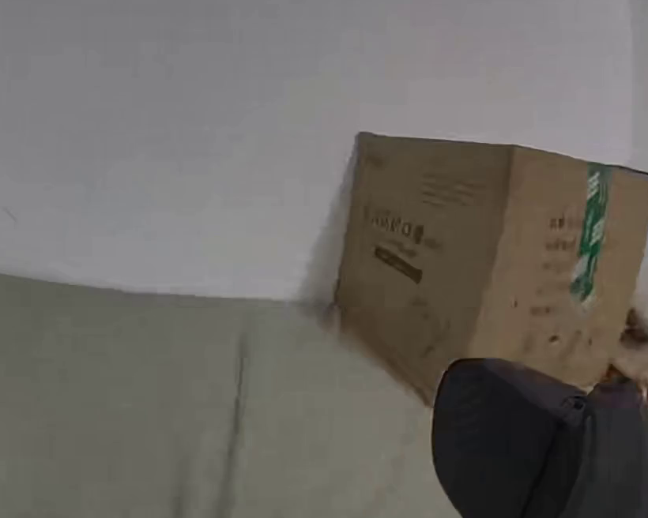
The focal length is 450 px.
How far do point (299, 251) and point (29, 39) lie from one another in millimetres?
944

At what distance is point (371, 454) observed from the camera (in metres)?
0.690

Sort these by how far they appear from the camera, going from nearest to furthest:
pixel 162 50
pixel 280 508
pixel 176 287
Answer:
pixel 280 508, pixel 162 50, pixel 176 287

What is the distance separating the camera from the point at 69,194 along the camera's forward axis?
1.008 metres

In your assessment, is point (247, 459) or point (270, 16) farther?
point (270, 16)

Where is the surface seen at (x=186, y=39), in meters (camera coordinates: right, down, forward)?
(-0.331, -0.557, 1.003)

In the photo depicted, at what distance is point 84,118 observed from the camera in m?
0.966

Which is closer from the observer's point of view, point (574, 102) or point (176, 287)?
point (176, 287)

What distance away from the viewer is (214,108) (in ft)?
3.560

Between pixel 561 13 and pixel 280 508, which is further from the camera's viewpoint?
pixel 561 13

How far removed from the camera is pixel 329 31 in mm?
1134

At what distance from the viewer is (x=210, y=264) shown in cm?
120.6

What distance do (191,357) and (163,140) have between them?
558 millimetres

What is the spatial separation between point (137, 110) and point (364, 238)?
2.247ft

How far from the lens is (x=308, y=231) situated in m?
1.287

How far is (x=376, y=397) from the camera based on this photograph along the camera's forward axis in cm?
86.7

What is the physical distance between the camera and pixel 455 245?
864 millimetres

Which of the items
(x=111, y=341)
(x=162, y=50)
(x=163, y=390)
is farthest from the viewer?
(x=162, y=50)

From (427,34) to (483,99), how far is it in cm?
29.3

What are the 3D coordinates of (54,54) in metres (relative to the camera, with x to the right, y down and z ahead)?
(-0.657, -0.499, 0.884)

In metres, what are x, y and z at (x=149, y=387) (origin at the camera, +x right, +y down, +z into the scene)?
(-0.286, 0.234, 0.731)

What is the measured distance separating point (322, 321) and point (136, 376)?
0.551 metres

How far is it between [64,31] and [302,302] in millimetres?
990
